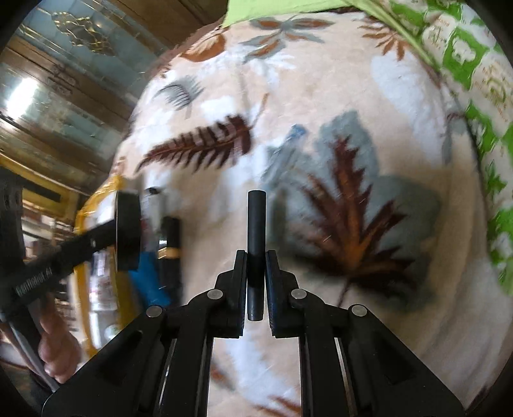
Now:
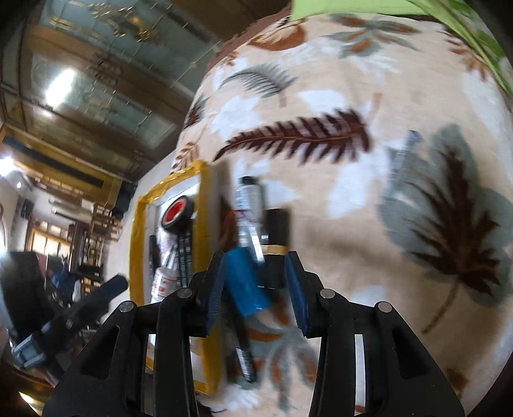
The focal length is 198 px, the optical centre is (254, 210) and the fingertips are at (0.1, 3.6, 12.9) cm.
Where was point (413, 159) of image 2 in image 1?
[291, 155]
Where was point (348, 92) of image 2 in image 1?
[239, 97]
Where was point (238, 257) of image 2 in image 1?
[143, 262]
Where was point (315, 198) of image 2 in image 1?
[200, 203]
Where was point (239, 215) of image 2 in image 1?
[144, 223]
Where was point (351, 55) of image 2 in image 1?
[253, 59]
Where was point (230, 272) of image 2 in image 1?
[136, 276]
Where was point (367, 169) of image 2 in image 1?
[244, 172]
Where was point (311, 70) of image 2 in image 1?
[216, 79]
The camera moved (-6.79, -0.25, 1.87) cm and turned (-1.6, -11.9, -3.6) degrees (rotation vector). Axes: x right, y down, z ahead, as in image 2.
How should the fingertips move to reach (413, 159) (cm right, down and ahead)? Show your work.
In image 1: (291, 155)
Lens distortion: too large to triangulate
Depth ≈ 12.0 cm
Right of the camera ≈ 13.1 cm
Down from the camera ≈ -4.2 cm
Offset = (right, down, depth) - fingertips = (13.1, -4.2, 12.0) - (0.1, 3.6, 12.9) = (13.0, -7.8, -0.9) cm
Between the fingers? no
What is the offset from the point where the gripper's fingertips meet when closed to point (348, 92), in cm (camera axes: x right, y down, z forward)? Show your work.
In image 1: (239, 97)
Lens distortion: too large to triangulate
Depth ≈ 16.5 cm
Right of the camera ≈ 10.0 cm
Down from the camera ≈ -12.5 cm
Offset = (right, down, depth) - fingertips = (10.0, -12.5, 16.5) - (0.1, 3.6, 12.9) = (9.9, -16.1, 3.6) cm
Between the fingers? no
